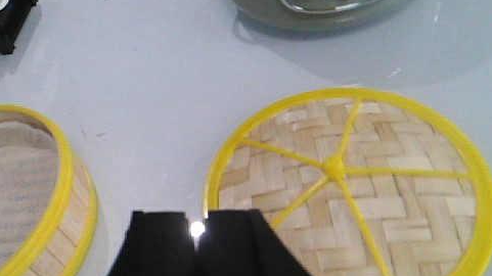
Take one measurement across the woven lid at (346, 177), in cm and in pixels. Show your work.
True size ≈ 21.7 cm
Edges: (255, 114), (481, 272)
Size in pixels = √((481 - 255)² + (272 - 114)²) = 276 px
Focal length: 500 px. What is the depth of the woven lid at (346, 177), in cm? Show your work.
Distance = focal length · true size / size in pixels = 500 · 21.7 / 276 = 39.3 cm
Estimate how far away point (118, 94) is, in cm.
57.7
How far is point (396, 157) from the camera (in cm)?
39.1
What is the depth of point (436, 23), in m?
0.53
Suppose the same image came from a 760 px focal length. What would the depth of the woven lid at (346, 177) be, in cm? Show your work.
Distance = focal length · true size / size in pixels = 760 · 21.7 / 276 = 59.8 cm
